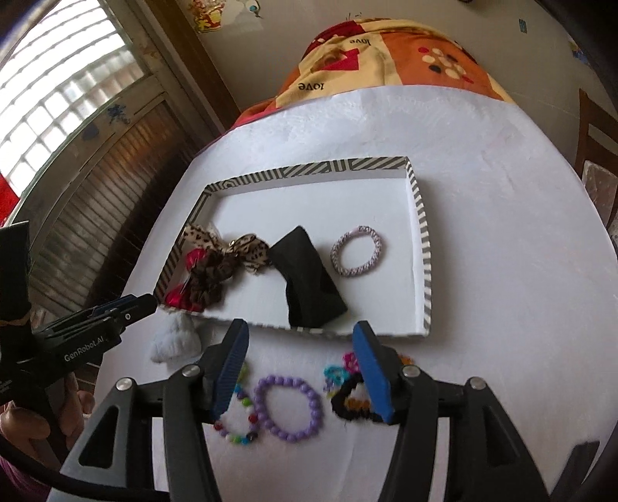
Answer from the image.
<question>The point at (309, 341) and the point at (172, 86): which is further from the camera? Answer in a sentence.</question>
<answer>It would be the point at (172, 86).</answer>
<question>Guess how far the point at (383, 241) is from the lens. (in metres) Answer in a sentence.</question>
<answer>That's 0.253 m.</answer>
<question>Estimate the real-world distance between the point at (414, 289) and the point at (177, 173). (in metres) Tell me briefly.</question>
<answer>Close to 0.681 m.</answer>
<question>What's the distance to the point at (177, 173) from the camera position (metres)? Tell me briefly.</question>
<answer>Looks like 0.602 m.</answer>
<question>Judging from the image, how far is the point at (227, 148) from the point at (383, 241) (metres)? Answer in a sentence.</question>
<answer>They're about 0.381 m apart.</answer>
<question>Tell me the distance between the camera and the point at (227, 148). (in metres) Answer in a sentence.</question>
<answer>That's 0.445 m.</answer>
